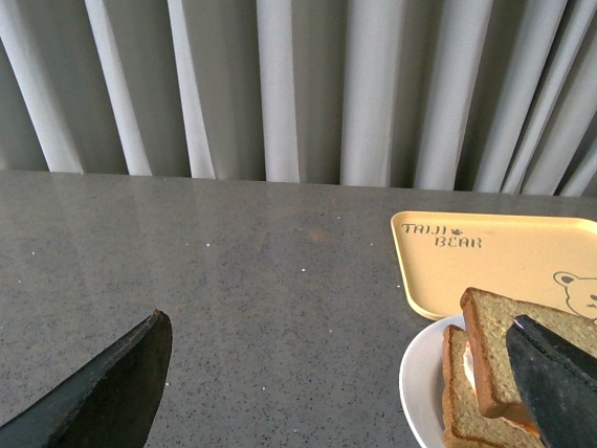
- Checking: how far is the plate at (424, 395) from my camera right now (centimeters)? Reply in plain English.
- In this image, the depth of the plate at (424, 395) is roughly 33.2 centimeters.
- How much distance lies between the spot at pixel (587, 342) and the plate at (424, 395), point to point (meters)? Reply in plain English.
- The direct distance between the spot at pixel (587, 342) and the plate at (424, 395) works out to 0.134 meters.
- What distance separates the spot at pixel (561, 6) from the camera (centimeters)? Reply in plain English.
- The spot at pixel (561, 6) is at a depth of 53.2 centimeters.
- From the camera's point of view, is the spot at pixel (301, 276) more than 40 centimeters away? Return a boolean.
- True
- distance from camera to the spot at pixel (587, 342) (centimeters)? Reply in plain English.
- From where the picture was taken, the spot at pixel (587, 342) is about 32.5 centimeters away.
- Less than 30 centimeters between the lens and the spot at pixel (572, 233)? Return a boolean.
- False
